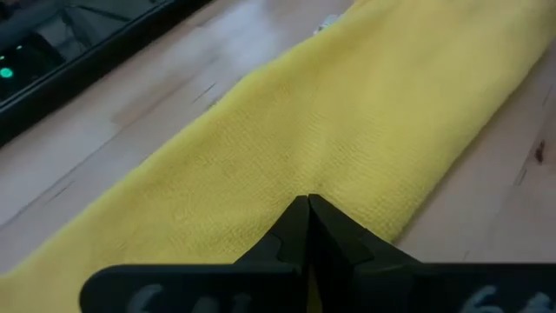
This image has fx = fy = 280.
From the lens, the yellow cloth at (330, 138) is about 12 cm away.
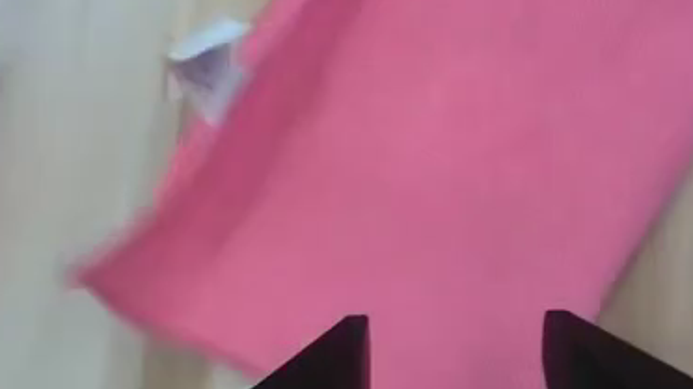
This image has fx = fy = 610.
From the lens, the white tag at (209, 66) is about 22 cm away.
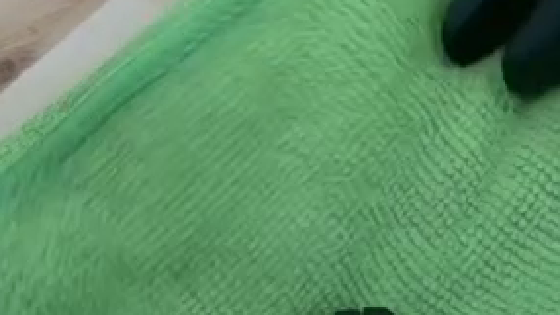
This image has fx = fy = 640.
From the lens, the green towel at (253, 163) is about 11 cm away.
